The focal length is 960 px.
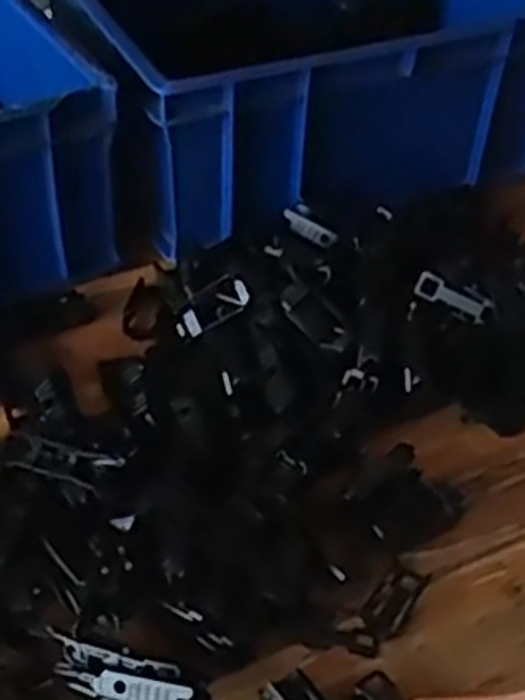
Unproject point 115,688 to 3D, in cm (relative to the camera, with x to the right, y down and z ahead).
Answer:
(-6.0, 13.8, 38.3)

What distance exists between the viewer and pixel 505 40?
0.629m

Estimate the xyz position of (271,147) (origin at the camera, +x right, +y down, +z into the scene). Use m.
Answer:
(0.005, -0.123, 0.605)

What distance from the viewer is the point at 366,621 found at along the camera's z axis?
0.433 m

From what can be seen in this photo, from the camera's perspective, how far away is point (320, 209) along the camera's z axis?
62.5 cm

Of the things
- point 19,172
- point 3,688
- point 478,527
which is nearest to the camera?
point 3,688

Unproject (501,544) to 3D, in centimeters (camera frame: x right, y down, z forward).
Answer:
(12.0, 9.8, 47.7)

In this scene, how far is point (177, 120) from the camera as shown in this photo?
56.9cm

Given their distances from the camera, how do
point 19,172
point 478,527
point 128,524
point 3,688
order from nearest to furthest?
point 3,688
point 128,524
point 478,527
point 19,172

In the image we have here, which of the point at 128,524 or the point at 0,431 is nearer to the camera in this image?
the point at 128,524

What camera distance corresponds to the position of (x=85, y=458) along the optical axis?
0.451 m

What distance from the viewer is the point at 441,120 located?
26.17 inches

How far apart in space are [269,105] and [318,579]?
0.290 metres

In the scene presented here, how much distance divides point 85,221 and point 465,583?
316 millimetres

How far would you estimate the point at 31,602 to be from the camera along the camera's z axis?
431 millimetres

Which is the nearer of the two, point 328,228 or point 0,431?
point 0,431

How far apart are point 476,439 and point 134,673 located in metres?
0.240

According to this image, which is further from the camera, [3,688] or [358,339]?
[358,339]

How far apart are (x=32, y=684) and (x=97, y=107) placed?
1.045 feet

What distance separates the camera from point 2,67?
2.447ft

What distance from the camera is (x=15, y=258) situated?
1.932ft

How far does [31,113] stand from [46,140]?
18 mm

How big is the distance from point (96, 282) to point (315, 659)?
11.40 inches
